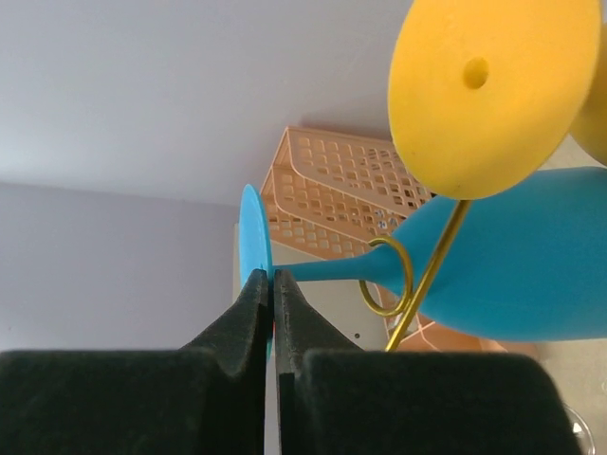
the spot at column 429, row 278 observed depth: 15.3 cm
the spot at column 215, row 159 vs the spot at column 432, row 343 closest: the spot at column 432, row 343
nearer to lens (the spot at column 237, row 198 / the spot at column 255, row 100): the spot at column 255, row 100
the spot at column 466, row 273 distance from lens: 16.5 cm
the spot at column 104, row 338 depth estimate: 76.2 cm
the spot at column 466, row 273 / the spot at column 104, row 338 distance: 77.1 cm
